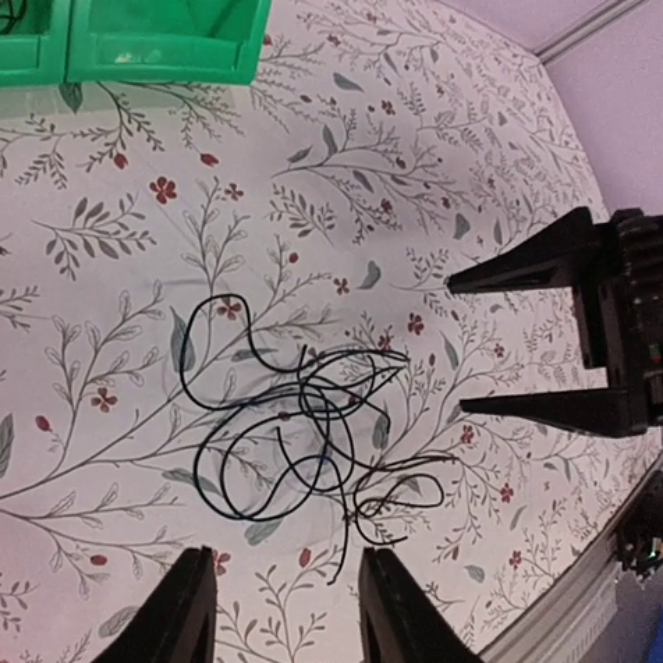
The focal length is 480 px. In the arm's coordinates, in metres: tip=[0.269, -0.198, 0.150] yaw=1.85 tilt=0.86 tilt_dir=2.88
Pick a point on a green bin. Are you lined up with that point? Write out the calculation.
Green bin: at (126, 41)
Spot straight below the gripper: (134, 500)
Offset right in the image: about -0.042 m
Offset up in the image: about 0.237 m
Image right, in the arm's axes = (cos(yaw), sin(yaw)) = (cos(1.85), sin(1.85)) = (-0.276, 0.961)
Image up, in the arm's axes = (-sin(yaw), cos(yaw)) = (-0.961, -0.276)
Move = offset right * image right + offset up * image up = -0.042 * (-0.276, 0.961) + 0.237 * (-0.961, -0.276) = (-0.216, -0.106) m
Goal = tip + move = (0.269, -0.198) + (-0.216, -0.106) = (0.053, -0.304) m
Length of the move = sqrt((-0.216)^2 + (-0.106)^2) = 0.241 m
Lined up (within 0.02 m)? 0.241 >= 0.02, so no
